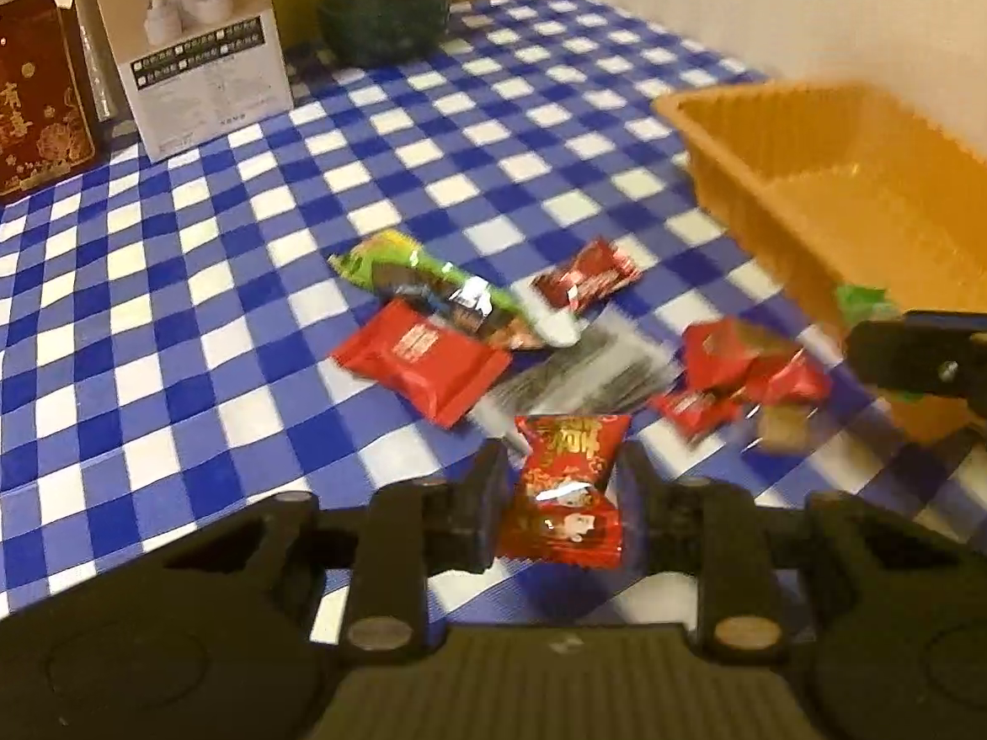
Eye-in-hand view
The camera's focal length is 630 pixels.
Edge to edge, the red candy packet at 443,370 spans 0.036 meters.
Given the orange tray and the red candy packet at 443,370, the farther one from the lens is the orange tray.
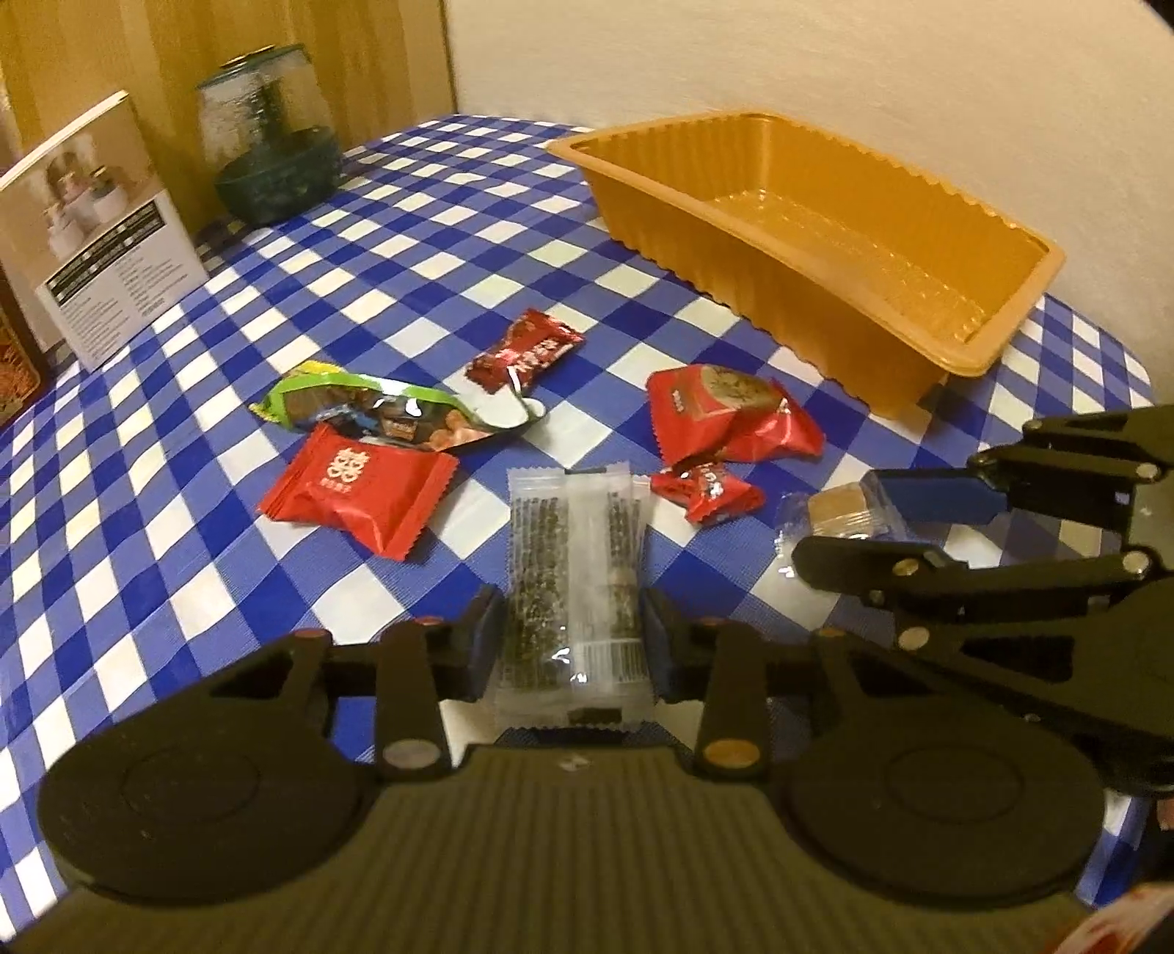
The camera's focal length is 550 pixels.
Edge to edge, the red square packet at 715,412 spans 0.036 meters.
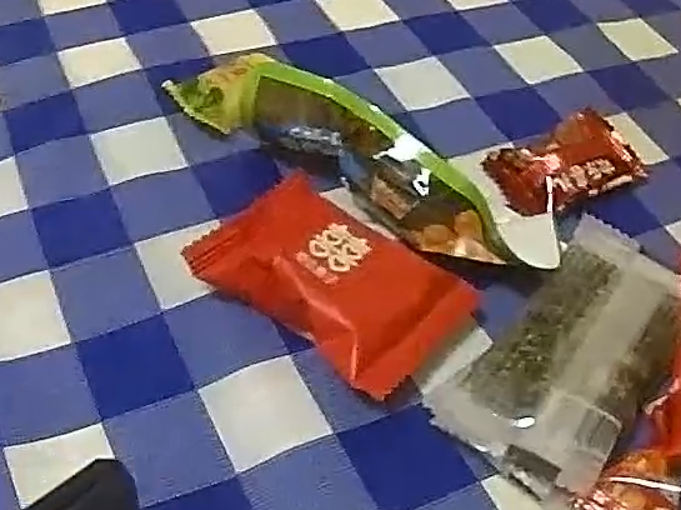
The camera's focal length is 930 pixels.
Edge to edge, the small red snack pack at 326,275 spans 0.035 meters.
